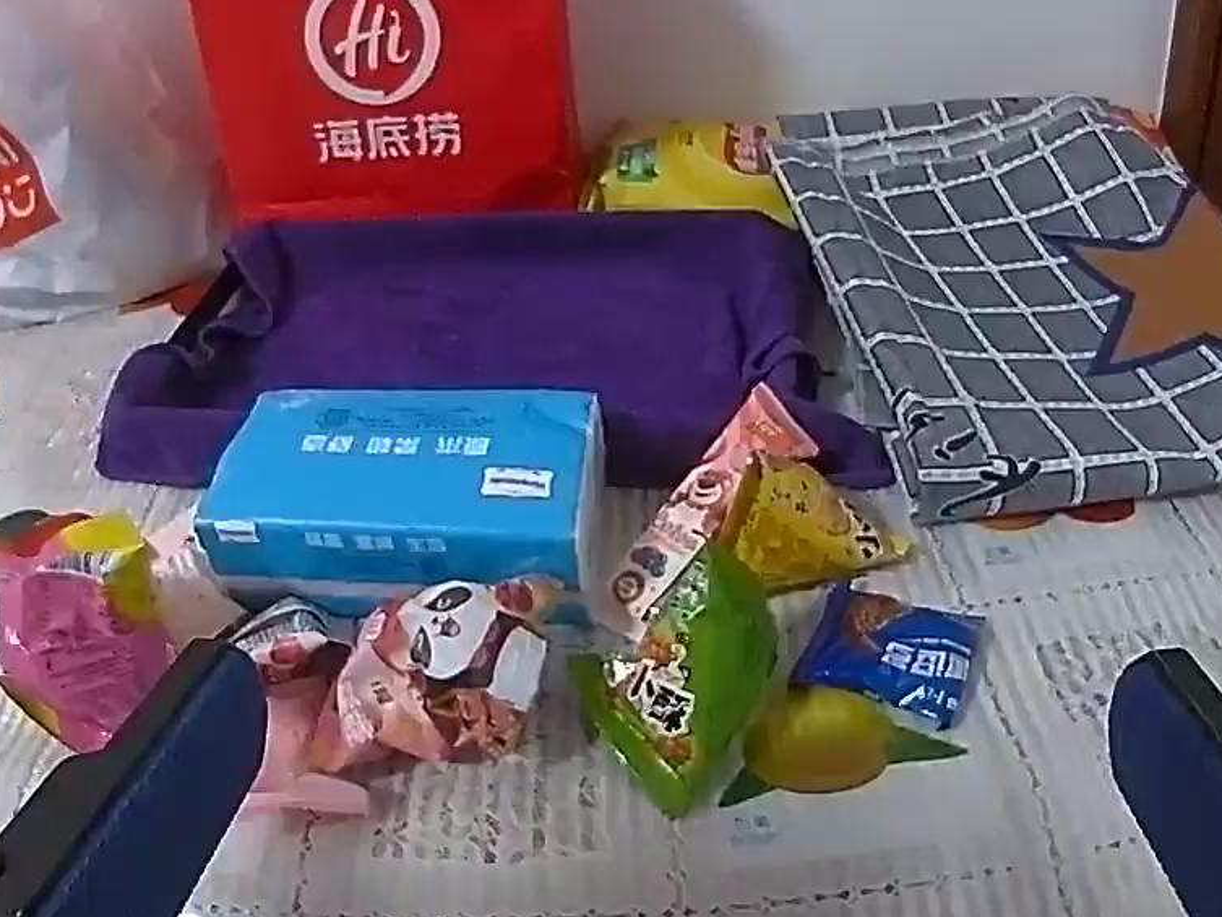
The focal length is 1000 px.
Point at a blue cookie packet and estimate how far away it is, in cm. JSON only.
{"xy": [907, 654], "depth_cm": 34.6}
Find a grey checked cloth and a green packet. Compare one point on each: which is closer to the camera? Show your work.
Grey checked cloth: at (943, 216), depth: about 59.5 cm
Green packet: at (672, 698), depth: about 31.5 cm
Comparison: 31.5 < 59.5
Closer: green packet
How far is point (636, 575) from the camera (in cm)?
38.7
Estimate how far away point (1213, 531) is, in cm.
40.8
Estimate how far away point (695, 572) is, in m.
0.33
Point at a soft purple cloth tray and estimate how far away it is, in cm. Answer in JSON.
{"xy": [646, 310], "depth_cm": 56.3}
